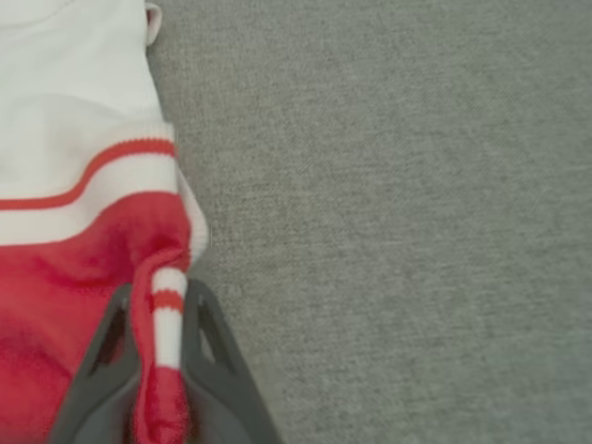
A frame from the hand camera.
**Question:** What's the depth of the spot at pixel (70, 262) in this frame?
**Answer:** 4.4in

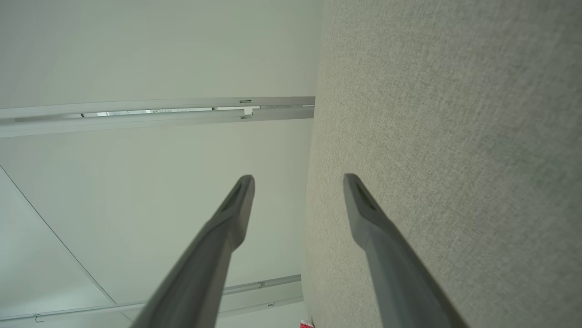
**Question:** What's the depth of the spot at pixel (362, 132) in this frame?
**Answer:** 8.9in

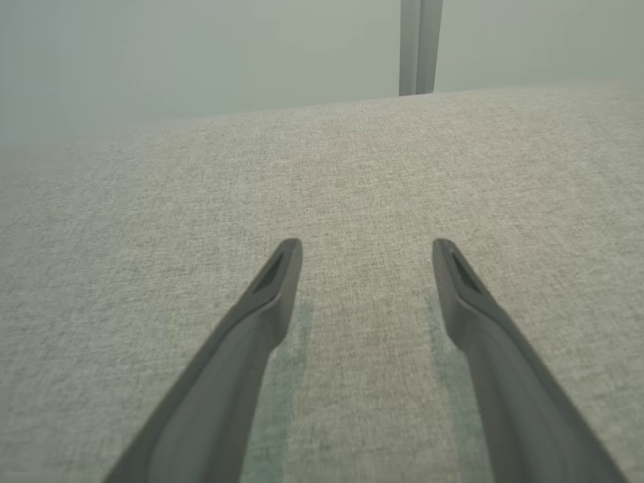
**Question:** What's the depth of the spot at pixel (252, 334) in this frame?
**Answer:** 3.0in

